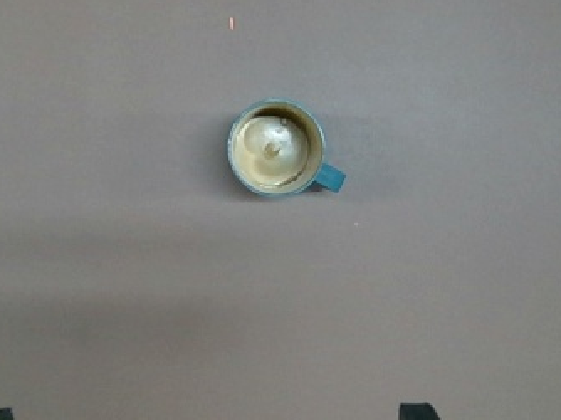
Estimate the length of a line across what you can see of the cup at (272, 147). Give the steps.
Real span ~ 9.1 cm
Opposite edges: (227, 152), (324, 143)
Span in the image = sqrt((324 - 227)**2 + (152 - 143)**2) = 97 px
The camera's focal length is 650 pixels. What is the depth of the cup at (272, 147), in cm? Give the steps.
Distance = focal length * real span / span in the image = 650 * 9.1 / 97 = 61.0 cm
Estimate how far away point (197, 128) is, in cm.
63.9
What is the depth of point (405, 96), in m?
0.637
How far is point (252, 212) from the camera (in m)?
0.641
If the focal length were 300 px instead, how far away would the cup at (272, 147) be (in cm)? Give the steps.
Distance = focal length * real span / span in the image = 300 * 9.1 / 97 = 28.1 cm
